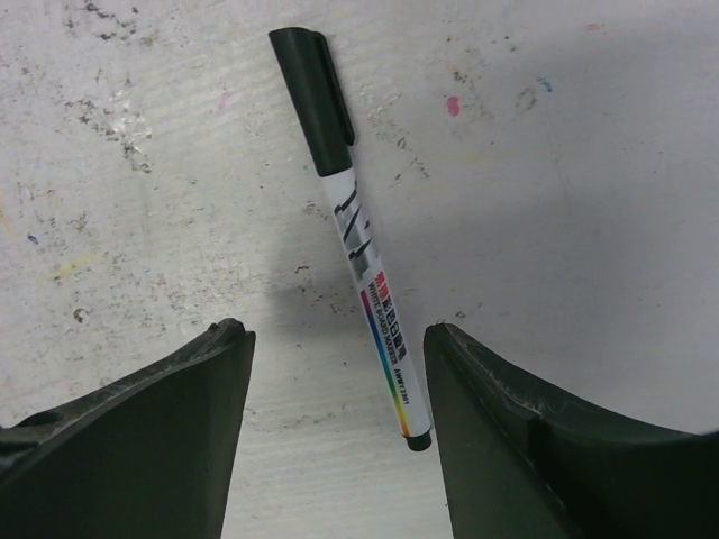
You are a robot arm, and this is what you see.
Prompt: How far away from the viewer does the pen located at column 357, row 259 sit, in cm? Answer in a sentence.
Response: The pen located at column 357, row 259 has a depth from the camera of 15 cm.

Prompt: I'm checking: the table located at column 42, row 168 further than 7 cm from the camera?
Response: Yes.

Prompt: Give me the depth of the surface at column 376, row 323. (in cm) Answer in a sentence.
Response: The surface at column 376, row 323 has a depth from the camera of 16 cm.

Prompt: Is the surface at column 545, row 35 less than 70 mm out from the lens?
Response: No.

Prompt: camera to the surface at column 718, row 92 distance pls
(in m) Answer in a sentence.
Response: From where the picture was taken, the surface at column 718, row 92 is about 0.14 m away.

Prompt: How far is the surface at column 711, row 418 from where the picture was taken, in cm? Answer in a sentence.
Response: The surface at column 711, row 418 has a depth from the camera of 17 cm.

